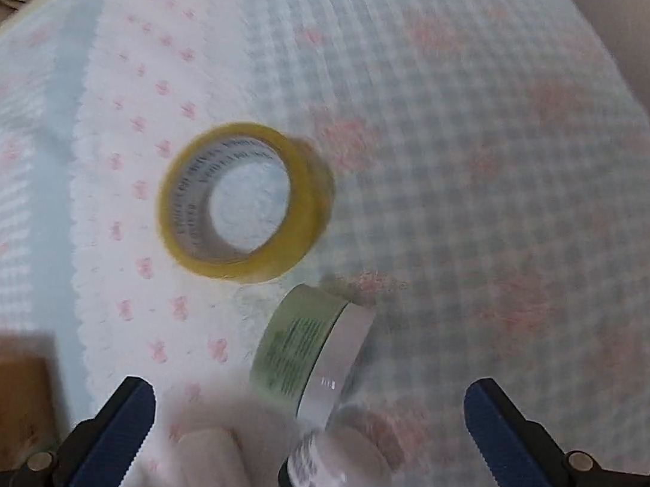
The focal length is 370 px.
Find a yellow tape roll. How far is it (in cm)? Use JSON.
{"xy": [187, 234], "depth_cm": 21.3}
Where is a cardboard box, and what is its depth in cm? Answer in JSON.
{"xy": [8, 423], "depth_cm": 19.2}
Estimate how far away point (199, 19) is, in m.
0.26
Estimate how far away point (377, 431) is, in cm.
19.7
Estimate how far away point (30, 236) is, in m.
0.26
